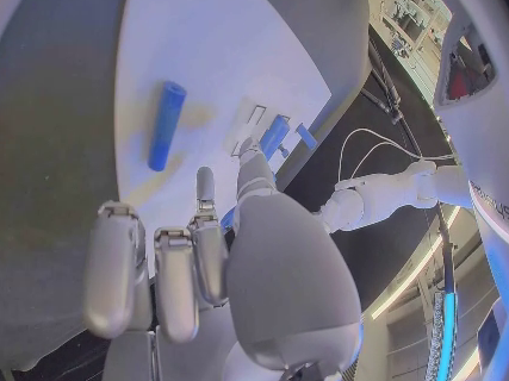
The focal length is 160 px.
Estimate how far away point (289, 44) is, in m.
0.12
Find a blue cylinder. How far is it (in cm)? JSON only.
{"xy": [172, 100], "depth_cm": 7.9}
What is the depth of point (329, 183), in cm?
69.0
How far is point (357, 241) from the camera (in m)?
0.85
